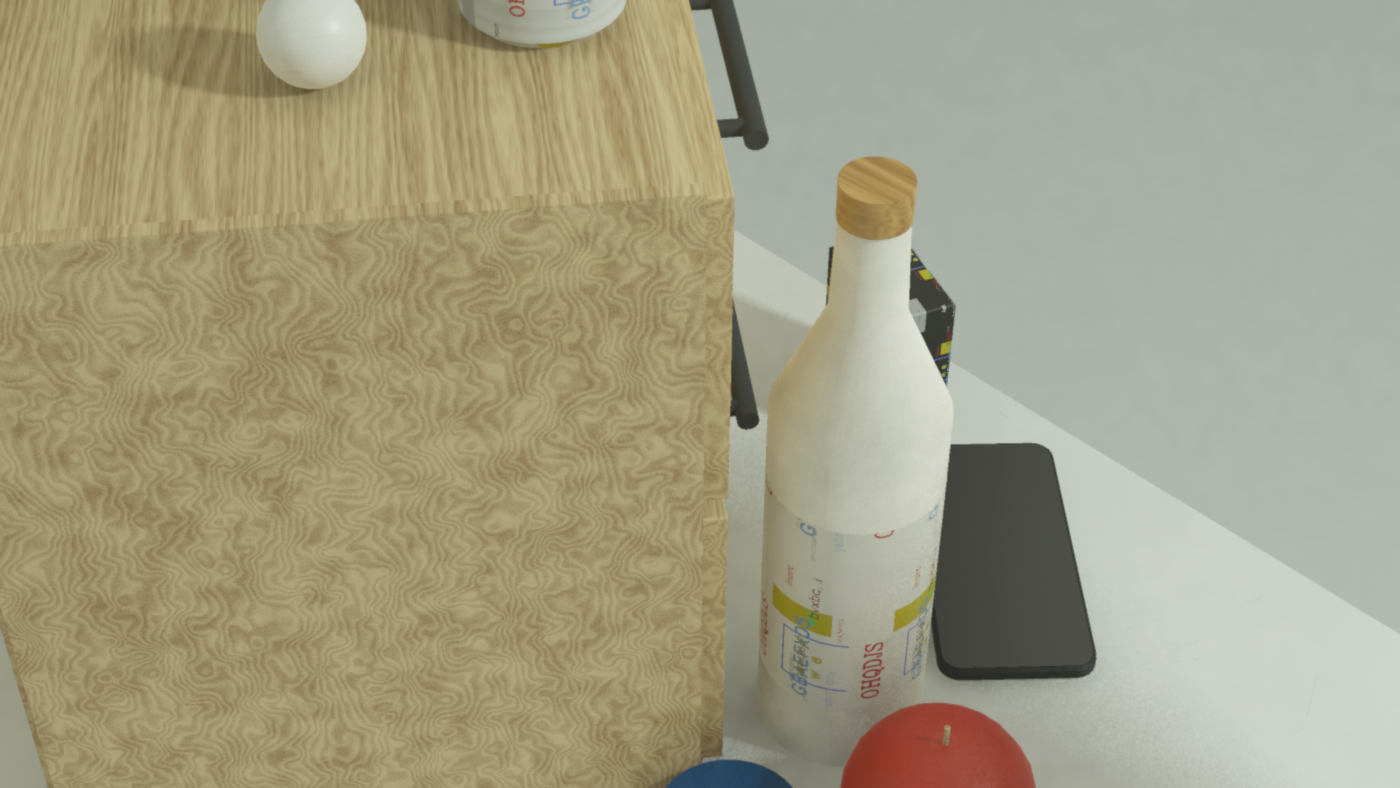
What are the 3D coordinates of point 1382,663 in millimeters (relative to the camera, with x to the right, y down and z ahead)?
(323, 128, 1071)

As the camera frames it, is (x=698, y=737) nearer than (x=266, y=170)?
No

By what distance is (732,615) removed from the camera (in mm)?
1091

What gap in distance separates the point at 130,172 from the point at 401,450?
144 mm

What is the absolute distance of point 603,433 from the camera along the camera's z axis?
2.822ft

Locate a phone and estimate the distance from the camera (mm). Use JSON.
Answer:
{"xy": [1008, 570], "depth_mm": 1103}

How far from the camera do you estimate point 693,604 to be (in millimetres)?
931

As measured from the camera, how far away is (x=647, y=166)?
80.3cm

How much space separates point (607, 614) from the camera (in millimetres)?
928

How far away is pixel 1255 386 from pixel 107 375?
1.588m

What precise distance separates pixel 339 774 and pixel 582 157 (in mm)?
320

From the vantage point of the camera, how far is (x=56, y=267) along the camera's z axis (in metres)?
0.775

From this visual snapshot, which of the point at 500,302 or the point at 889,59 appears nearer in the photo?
the point at 500,302

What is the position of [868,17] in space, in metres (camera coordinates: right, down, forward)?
(0.200, -0.448, 2.693)

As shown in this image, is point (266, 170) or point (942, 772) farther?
point (942, 772)

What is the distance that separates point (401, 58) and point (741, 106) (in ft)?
0.578

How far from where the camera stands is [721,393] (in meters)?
0.869

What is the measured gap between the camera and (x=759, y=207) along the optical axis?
7.925 ft
